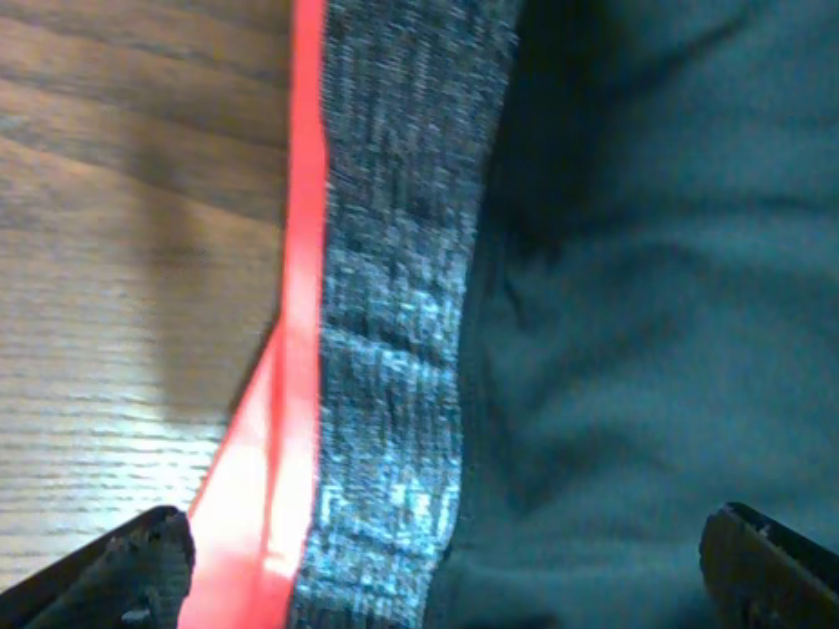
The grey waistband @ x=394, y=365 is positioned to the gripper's left.
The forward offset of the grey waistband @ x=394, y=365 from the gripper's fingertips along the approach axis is 0.052 m.
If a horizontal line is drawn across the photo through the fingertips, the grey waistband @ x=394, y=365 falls above it.
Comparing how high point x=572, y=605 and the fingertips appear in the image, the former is lower.
